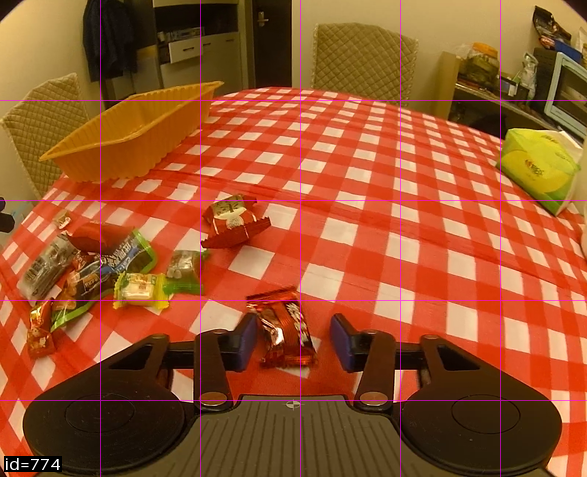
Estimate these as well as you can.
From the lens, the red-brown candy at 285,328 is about 15.5 centimeters away.
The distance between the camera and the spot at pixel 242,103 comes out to 50.6 centimeters.
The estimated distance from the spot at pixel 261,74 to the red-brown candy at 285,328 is 346.7 centimeters.
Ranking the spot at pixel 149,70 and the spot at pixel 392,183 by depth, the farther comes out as the spot at pixel 149,70.
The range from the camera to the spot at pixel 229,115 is 44.9 centimeters.
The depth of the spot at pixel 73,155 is 25.8 centimeters.
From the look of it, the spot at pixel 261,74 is 280.0 centimeters from the camera.
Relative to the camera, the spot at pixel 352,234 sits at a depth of 23.1 centimeters.
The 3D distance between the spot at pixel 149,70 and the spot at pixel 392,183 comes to 237.4 centimeters.
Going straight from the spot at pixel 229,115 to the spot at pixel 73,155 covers 28.5 centimeters.
